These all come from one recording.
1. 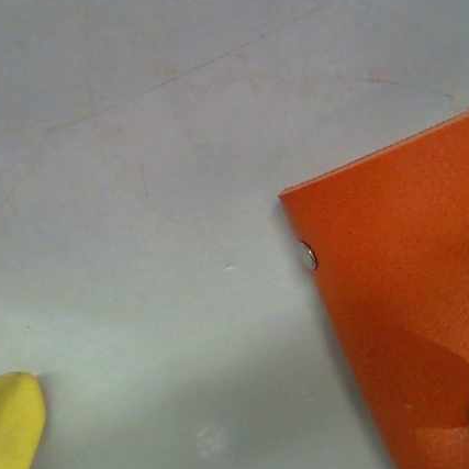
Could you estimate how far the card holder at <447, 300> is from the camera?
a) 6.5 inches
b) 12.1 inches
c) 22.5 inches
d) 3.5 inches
d
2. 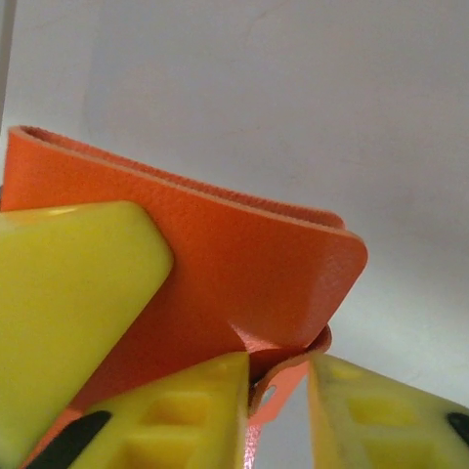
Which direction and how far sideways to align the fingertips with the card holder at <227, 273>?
0.4 inches to the left.
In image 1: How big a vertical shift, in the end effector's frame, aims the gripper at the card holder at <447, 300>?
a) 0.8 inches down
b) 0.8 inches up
b
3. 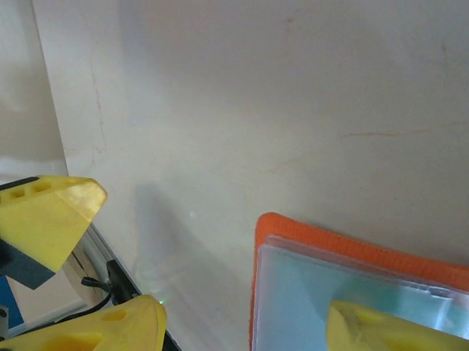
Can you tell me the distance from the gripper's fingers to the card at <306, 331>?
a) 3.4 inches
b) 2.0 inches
b
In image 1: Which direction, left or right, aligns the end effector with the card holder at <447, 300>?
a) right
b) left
a
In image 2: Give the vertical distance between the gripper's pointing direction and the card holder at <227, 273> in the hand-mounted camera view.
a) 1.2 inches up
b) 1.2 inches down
a
